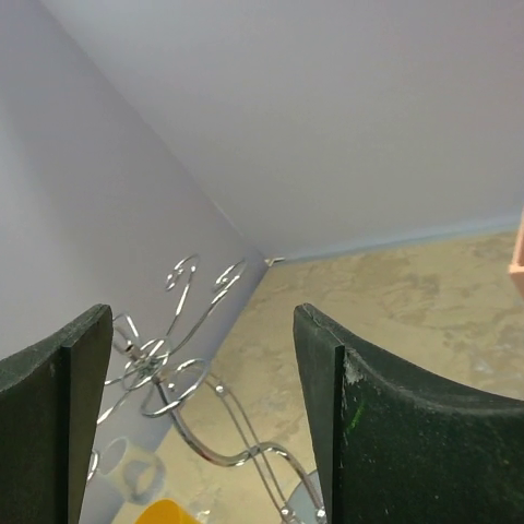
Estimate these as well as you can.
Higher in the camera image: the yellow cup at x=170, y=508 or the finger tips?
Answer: the finger tips
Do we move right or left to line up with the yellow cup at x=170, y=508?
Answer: left
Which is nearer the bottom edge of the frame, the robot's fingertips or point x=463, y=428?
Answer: point x=463, y=428
